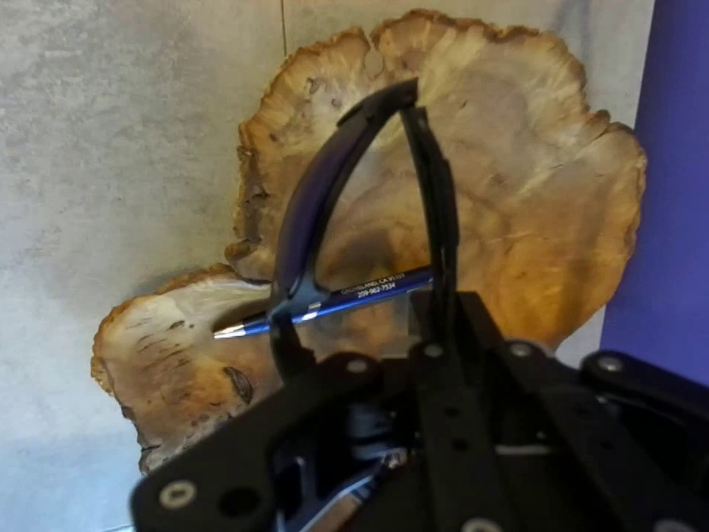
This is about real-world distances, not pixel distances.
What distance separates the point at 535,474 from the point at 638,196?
25.9 centimetres

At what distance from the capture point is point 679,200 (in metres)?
0.331

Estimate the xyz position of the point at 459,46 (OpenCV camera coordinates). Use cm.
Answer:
(4.6, -9.6, 23.8)

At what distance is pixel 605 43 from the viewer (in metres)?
0.321

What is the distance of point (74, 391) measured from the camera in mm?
290

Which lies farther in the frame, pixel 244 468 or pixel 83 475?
pixel 83 475

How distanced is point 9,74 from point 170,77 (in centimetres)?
6.7

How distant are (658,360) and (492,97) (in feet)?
0.703

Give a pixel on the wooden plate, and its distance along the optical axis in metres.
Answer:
[522, 171], 0.304 metres

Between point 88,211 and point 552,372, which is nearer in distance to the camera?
point 552,372

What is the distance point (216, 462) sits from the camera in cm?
9.0

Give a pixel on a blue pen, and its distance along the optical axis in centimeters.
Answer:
(368, 295), 29.8 centimeters

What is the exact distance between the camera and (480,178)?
11.99 inches

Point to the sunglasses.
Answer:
(298, 229)

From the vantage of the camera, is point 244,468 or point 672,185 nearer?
point 244,468

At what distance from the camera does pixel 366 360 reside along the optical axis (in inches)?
4.78

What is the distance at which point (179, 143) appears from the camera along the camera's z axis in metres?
0.265

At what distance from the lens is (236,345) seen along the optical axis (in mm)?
281

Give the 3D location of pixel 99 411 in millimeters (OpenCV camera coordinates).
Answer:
(-142, 81, 299)

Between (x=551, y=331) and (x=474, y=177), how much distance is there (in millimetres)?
105
